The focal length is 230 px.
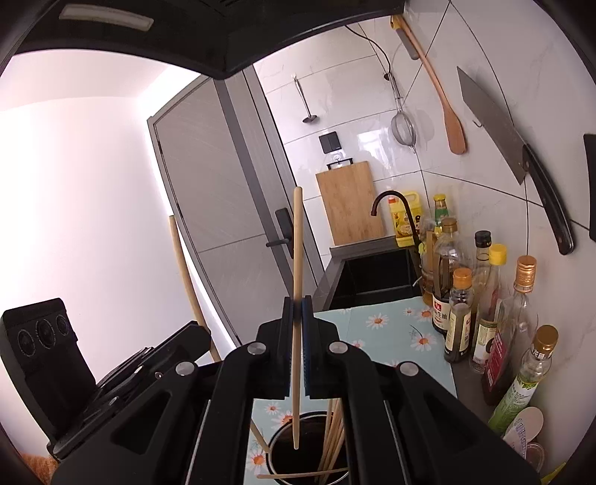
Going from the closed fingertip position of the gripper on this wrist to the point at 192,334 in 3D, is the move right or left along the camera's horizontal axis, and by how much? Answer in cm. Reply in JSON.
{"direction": "left", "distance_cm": 6.1}

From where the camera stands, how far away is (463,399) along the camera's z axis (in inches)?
9.78

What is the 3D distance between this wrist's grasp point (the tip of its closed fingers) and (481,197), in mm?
440

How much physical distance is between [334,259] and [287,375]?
1.07 metres

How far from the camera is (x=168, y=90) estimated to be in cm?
111.2

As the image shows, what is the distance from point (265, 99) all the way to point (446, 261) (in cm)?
108.9

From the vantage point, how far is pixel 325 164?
1.01m

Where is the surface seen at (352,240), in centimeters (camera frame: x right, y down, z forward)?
(27.1, -3.7, 108.3)

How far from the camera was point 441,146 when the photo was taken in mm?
493

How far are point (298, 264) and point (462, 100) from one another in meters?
0.42

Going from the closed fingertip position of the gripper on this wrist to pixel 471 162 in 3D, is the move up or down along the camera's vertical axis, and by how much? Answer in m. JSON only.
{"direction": "up", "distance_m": 0.207}

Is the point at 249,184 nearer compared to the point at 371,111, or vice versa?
the point at 371,111

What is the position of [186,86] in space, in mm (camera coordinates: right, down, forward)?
(-698, -1029, 1073)

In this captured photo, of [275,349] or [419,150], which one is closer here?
[275,349]

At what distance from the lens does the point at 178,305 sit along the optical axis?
1.39 m

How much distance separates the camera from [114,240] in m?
1.04

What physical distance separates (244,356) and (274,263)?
1.27 metres

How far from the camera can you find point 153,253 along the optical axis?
1293 millimetres

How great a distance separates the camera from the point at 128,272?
3.633 feet

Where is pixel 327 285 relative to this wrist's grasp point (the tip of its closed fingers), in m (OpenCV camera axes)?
(0.123, 0.111, 0.752)

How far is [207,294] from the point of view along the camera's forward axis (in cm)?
161.1

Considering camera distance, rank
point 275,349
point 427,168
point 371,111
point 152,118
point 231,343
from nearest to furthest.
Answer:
1. point 275,349
2. point 427,168
3. point 371,111
4. point 152,118
5. point 231,343

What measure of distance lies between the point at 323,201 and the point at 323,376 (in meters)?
1.03

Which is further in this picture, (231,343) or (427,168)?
(231,343)

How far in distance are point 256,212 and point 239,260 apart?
13.73 inches

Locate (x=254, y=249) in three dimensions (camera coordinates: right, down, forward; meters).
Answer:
(-0.242, 0.007, 1.346)

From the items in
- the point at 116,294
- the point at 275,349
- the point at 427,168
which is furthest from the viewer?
the point at 116,294
